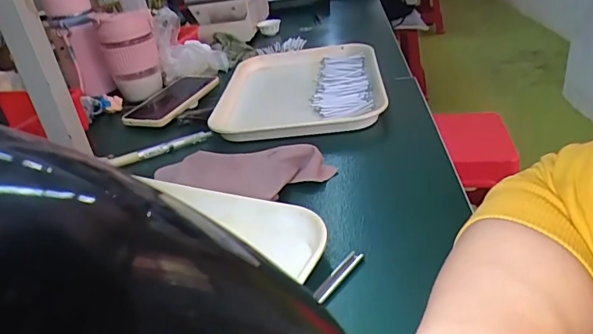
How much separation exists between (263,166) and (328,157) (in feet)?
0.27

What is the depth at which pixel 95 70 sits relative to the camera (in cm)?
75.3

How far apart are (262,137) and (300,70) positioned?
24.4 cm

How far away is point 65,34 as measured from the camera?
72.5 centimetres

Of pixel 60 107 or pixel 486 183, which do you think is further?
pixel 486 183

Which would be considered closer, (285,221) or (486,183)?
(285,221)

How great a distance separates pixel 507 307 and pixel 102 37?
69.6cm

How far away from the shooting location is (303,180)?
46.3 centimetres

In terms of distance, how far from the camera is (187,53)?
754 mm

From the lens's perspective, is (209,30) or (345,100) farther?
(209,30)

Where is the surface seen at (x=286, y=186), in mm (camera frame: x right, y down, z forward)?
(-10, 19, 458)

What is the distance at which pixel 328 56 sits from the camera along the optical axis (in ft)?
2.51

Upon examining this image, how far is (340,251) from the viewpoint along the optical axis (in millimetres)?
369

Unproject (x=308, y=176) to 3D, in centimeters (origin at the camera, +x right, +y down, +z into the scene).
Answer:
(1.2, 0.9, 46.3)

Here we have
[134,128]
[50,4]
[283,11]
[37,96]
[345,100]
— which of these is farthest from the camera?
[283,11]

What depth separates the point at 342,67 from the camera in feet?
2.36

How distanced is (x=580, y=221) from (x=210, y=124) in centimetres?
42.6

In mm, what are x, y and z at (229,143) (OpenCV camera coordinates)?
(-85, -30, 584)

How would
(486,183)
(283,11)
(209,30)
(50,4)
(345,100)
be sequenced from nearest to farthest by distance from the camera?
(345,100) → (50,4) → (209,30) → (486,183) → (283,11)

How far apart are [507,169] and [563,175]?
35.68 inches

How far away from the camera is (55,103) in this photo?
0.52 meters

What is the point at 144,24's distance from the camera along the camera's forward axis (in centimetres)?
73.0

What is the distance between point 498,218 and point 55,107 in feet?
1.56
